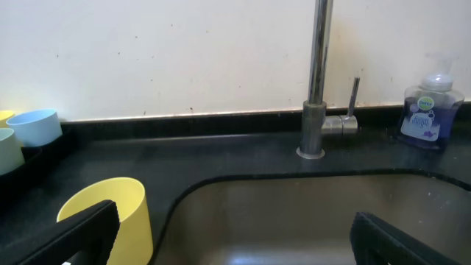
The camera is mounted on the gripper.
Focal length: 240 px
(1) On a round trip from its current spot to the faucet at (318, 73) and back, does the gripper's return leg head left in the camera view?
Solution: yes
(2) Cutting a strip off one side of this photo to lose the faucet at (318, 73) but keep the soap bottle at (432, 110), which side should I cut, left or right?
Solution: left
